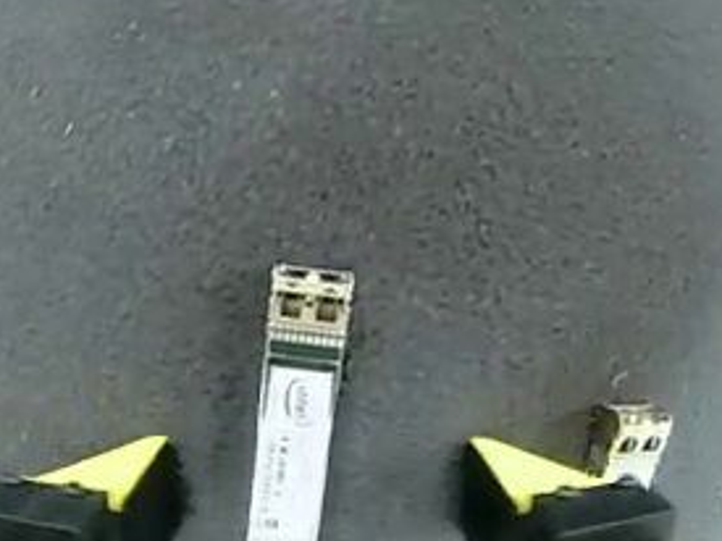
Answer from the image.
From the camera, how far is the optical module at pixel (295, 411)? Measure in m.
0.096 m.
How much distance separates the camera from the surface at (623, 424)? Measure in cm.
10.2 cm.
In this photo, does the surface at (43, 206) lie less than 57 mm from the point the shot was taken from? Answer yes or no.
No.
